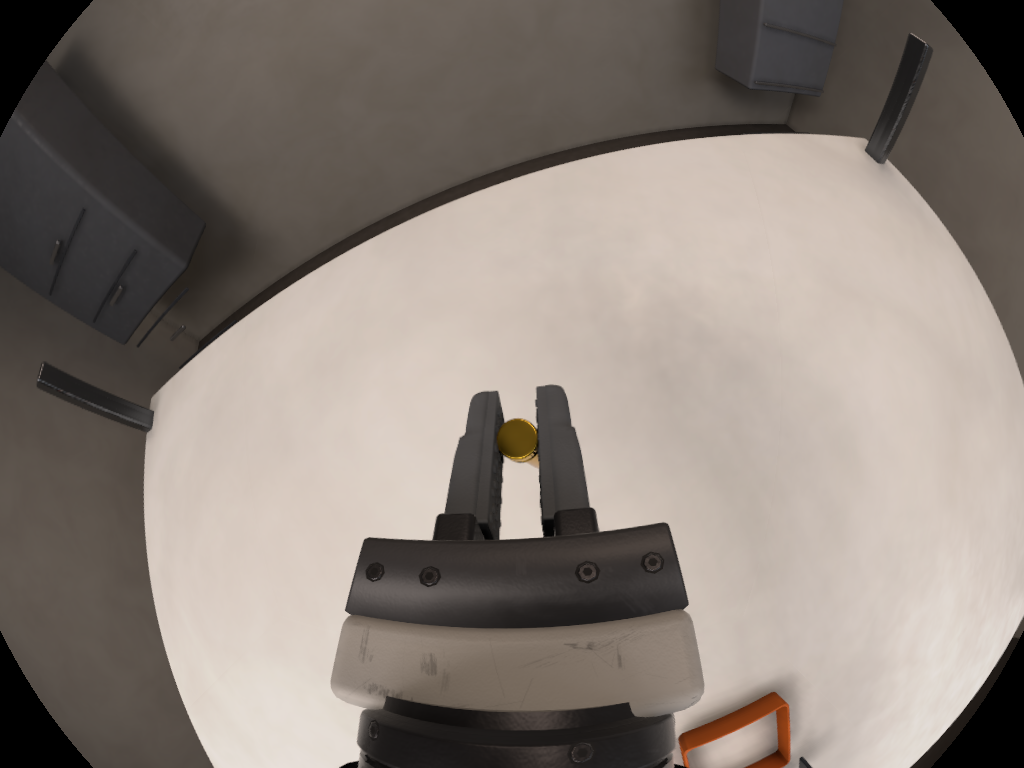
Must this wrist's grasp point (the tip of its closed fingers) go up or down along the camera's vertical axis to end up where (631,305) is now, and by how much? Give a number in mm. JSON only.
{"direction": "up", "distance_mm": 90}

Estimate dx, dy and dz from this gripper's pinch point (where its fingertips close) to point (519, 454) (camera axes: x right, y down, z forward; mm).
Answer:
(-1, 14, -24)

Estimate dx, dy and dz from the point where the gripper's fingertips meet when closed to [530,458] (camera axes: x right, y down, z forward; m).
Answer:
(0.003, 0.017, -0.018)

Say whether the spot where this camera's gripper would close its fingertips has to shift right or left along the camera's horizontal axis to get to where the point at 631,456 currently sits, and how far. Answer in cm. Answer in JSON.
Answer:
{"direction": "right", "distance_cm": 10.4}

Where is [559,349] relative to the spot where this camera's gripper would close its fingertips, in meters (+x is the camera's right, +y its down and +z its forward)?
(0.044, -0.042, 0.209)

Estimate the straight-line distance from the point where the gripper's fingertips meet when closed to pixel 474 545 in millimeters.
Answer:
70

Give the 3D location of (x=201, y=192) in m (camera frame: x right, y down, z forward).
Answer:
(-1.732, -1.068, 1.126)

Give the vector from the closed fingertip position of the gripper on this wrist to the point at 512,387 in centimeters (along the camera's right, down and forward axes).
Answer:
(-0.2, -0.4, 20.6)

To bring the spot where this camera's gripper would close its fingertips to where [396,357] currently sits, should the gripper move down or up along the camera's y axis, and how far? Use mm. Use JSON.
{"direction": "up", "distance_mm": 38}

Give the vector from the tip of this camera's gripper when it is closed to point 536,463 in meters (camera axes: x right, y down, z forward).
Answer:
(0.007, 0.024, 0.006)

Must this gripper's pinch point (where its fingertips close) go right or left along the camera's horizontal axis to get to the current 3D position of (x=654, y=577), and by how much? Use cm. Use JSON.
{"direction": "right", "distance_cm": 2.4}

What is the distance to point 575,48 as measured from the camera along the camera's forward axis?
1.124 metres

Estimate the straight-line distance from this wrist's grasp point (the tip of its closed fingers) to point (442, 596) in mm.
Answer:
82

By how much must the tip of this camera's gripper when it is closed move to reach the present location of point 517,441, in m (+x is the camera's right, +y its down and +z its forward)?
(-0.001, 0.010, -0.022)

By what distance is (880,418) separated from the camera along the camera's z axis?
0.740 ft

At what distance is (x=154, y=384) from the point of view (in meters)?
1.519

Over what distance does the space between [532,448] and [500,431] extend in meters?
0.012

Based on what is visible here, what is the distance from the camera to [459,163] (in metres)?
1.679

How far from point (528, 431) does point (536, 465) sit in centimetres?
3.9

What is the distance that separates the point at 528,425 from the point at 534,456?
0.012 metres
